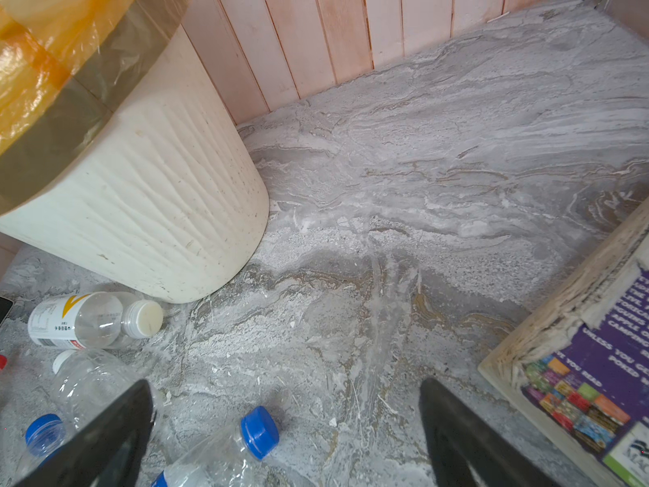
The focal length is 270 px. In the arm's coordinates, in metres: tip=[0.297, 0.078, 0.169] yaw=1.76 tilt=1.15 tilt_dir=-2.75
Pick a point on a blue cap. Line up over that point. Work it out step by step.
Blue cap: pixel (260, 429)
Going straight down, the gripper lands at: (365, 426)
Error right in the picture ≈ -0.073 m
Error up in the picture ≈ -0.001 m
Picture right, in the arm's axes = (cos(yaw), sin(yaw)) = (cos(1.76), sin(1.76)) = (-0.188, 0.982)
Picture up, in the arm's axes = (-sin(yaw), cos(yaw)) = (-0.982, -0.188)
Move = error right * picture right + error up * picture up = -0.073 * (-0.188, 0.982) + (-0.001) * (-0.982, -0.188) = (0.015, -0.071) m
Goal = tip + move = (0.297, 0.078) + (0.015, -0.071) = (0.312, 0.007) m
Length of the move = sqrt(0.015^2 + (-0.071)^2) = 0.073 m
Already lined up (within 0.02 m)? 0.073 >= 0.02, so no
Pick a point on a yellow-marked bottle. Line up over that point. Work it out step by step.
Yellow-marked bottle: pixel (83, 320)
Going straight down, the gripper lands at: (365, 426)
Error right in the picture ≈ -0.296 m
Error up in the picture ≈ 0.104 m
Picture right, in the arm's axes = (cos(yaw), sin(yaw)) = (cos(1.76), sin(1.76)) = (-0.188, 0.982)
Picture up, in the arm's axes = (-sin(yaw), cos(yaw)) = (-0.982, -0.188)
Move = error right * picture right + error up * picture up = -0.296 * (-0.188, 0.982) + 0.104 * (-0.982, -0.188) = (-0.046, -0.310) m
Goal = tip + move = (0.297, 0.078) + (-0.046, -0.310) = (0.251, -0.232) m
Length of the move = sqrt((-0.046)^2 + (-0.310)^2) = 0.313 m
Already lined up (within 0.02 m)? 0.313 >= 0.02, so no
